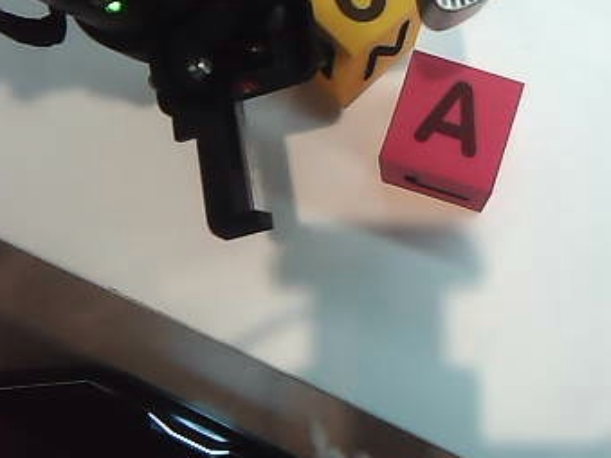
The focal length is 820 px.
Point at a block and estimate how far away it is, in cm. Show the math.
Position in the image: (455, 114)
Opposite edges: (429, 195), (469, 66)
Size in pixels = sqrt((469 - 429)^2 + (195 - 66)^2) = 135 px
Physical size ≈ 6.2 cm
Distance from the camera = focal length * physical size / size in pixels = 820 * 6.2 / 135 = 37.7 cm
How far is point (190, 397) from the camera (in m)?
1.07
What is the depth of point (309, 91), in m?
0.40
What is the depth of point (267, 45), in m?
0.25
